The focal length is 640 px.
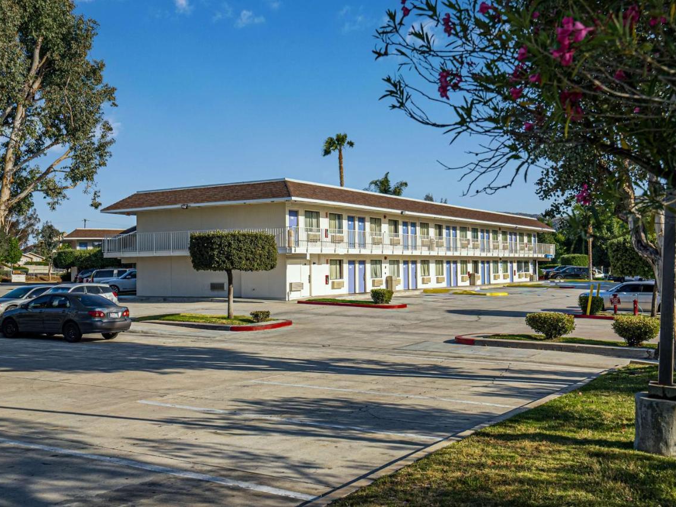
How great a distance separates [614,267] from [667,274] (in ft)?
86.1

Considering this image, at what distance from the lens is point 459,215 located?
55911mm

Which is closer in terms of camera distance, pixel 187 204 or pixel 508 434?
pixel 508 434

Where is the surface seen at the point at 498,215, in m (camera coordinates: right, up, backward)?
(16.34, 3.86, -65.20)

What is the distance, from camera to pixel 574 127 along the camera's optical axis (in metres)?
5.06

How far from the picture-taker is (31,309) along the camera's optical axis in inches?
871

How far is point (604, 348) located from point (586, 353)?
0.48 m

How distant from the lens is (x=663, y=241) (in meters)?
7.38

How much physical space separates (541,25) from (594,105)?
82cm

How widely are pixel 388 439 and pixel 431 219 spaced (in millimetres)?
45906

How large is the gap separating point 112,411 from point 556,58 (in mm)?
8947

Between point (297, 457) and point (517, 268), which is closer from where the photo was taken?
point (297, 457)

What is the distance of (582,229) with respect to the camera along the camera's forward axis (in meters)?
4.56

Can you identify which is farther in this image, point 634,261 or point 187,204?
point 187,204

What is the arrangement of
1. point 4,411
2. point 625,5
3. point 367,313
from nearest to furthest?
point 625,5 < point 4,411 < point 367,313

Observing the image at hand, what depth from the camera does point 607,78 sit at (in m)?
4.12

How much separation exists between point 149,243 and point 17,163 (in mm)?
15537

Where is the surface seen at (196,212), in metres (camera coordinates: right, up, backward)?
(-9.62, 2.78, -43.84)

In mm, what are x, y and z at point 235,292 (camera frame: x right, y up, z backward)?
(-6696, -2564, -42166)

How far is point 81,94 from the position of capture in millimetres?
29112

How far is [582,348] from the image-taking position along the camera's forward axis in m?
17.8

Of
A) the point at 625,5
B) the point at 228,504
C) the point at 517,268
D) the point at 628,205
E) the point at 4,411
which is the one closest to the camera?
the point at 625,5

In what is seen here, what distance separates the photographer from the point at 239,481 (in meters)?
6.75
